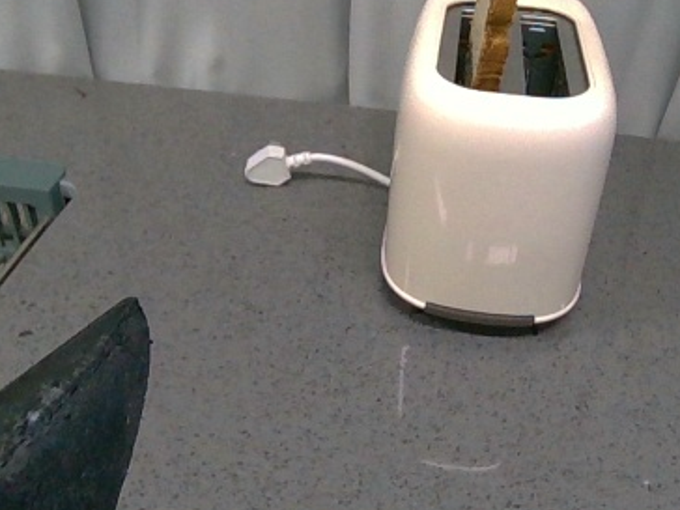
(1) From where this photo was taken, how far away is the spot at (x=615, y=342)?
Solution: 19.2 inches.
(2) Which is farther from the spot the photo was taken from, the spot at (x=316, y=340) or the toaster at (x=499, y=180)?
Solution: The spot at (x=316, y=340).
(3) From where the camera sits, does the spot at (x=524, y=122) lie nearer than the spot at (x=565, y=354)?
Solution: Yes.
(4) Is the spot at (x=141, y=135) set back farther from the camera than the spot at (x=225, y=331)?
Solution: Yes.
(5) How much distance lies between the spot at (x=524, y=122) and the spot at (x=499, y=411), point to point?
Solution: 6.7 inches.
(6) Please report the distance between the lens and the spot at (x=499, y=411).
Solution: 17.5 inches.
